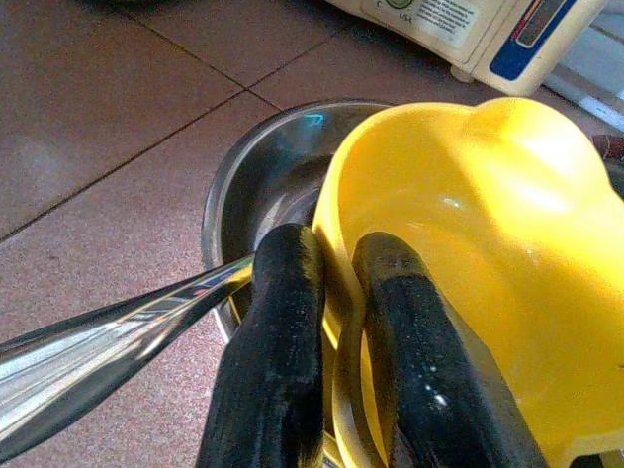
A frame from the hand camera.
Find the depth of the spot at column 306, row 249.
0.085m
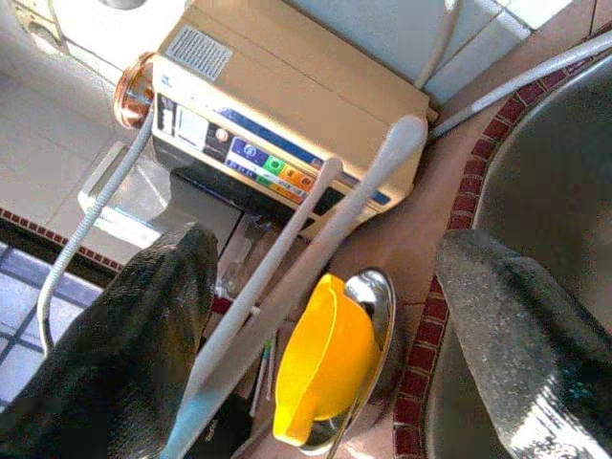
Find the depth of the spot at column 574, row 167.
0.309m
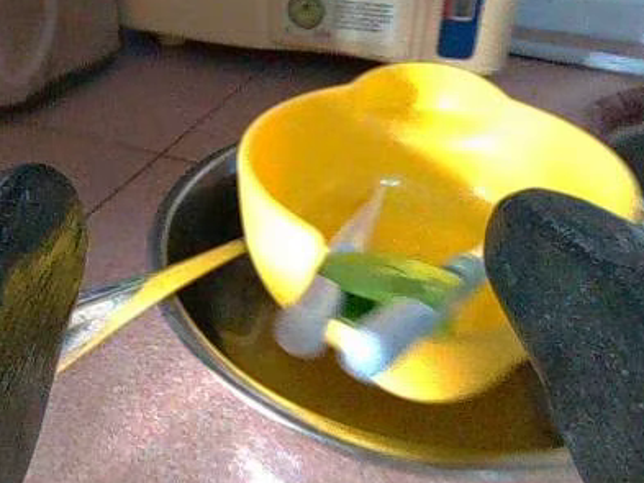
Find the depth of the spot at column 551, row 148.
0.213m
